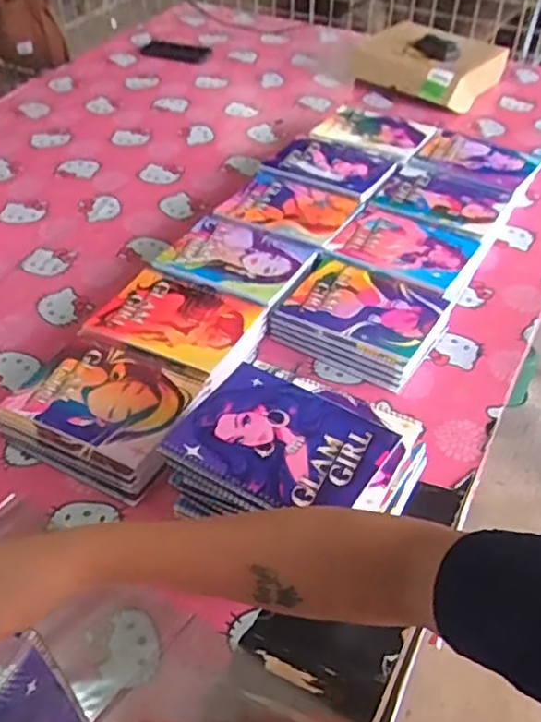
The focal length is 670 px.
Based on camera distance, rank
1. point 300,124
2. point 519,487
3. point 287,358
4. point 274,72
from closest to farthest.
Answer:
point 287,358
point 300,124
point 274,72
point 519,487

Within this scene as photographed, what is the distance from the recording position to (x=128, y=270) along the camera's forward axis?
1.099m

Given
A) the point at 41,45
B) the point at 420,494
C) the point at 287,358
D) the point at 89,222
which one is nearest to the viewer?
the point at 420,494

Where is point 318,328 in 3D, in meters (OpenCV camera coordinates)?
(0.065, -0.042, 0.926)

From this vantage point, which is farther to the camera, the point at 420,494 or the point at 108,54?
the point at 108,54

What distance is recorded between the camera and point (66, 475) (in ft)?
2.547

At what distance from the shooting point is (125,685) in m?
0.602

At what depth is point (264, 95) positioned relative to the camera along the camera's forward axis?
166.0 centimetres

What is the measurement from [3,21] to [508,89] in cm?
173.4

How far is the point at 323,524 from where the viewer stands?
0.446 meters

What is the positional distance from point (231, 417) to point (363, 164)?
2.498ft

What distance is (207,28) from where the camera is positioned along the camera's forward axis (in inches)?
76.58

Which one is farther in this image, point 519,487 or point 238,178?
point 519,487

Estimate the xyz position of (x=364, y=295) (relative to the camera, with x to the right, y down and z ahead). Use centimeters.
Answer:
(13.4, -9.0, 97.6)

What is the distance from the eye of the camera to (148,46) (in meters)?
1.917

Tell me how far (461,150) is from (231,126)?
0.495 metres

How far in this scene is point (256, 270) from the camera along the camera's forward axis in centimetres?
101.8

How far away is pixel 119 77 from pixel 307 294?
39.40 inches

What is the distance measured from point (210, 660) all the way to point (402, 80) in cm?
147.9

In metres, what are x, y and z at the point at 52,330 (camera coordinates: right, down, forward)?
(-0.312, -0.040, 0.975)

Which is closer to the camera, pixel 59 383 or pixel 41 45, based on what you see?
pixel 59 383

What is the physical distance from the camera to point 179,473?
0.669 meters

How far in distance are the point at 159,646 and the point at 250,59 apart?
1.595 meters
